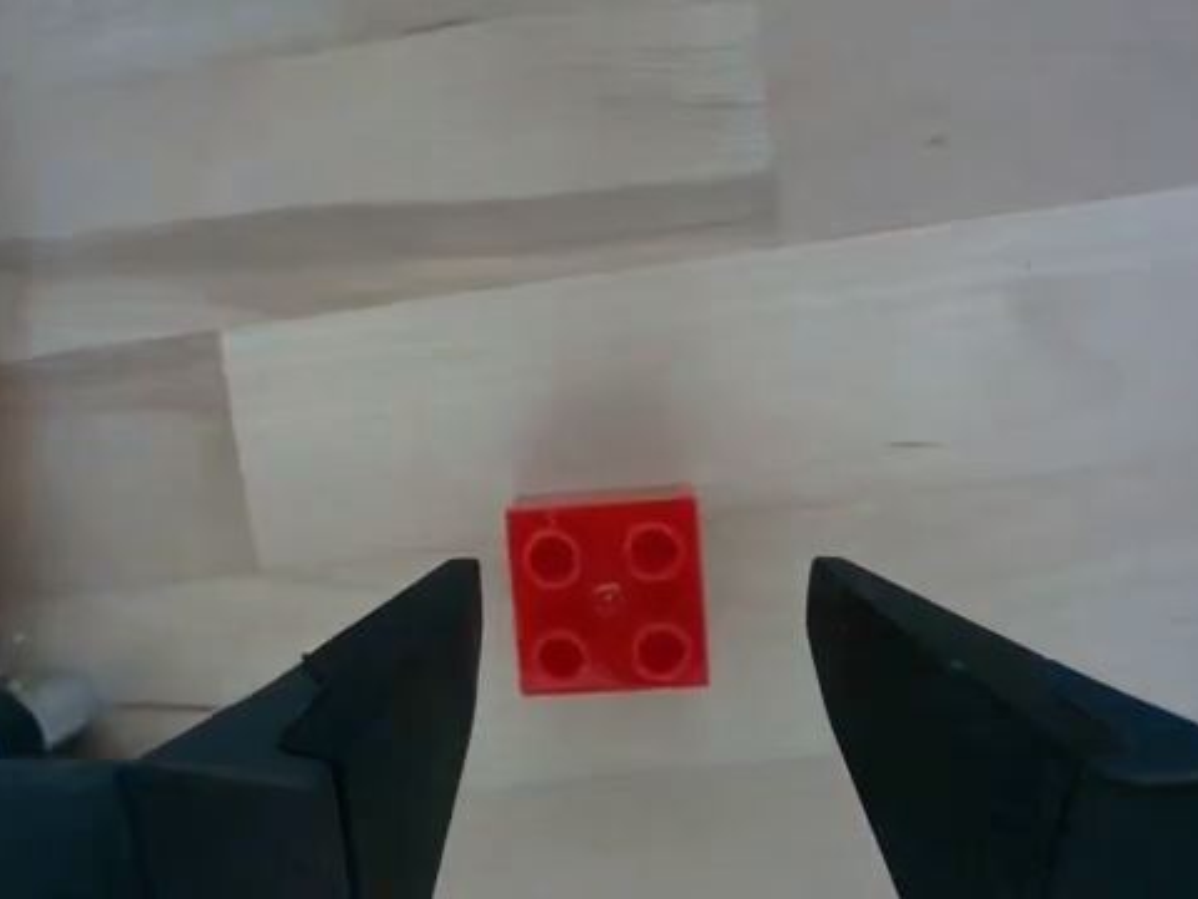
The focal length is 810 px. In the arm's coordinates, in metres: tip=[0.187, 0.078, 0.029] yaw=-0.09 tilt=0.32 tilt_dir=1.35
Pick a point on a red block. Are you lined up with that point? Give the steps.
Red block: at (607, 593)
Where the gripper would land: (615, 570)
Error right in the image ≈ -0.002 m
Error up in the image ≈ -0.004 m
Image right, in the arm's axes = (cos(yaw), sin(yaw)) = (cos(-0.09), sin(-0.09)) = (0.996, -0.090)
Image up, in the arm's axes = (-sin(yaw), cos(yaw)) = (0.090, 0.996)
Move = error right × image right + error up × image up = -0.002 × (0.996, -0.090) + (-0.004) × (0.090, 0.996) = (-0.002, -0.004) m
New position = tip + move = (0.187, 0.078) + (-0.002, -0.004) = (0.185, 0.074) m
Length of the move = √((-0.002)² + (-0.004)²) = 0.004 m
Lined up (within 0.02 m)? 0.004 < 0.02, so yes
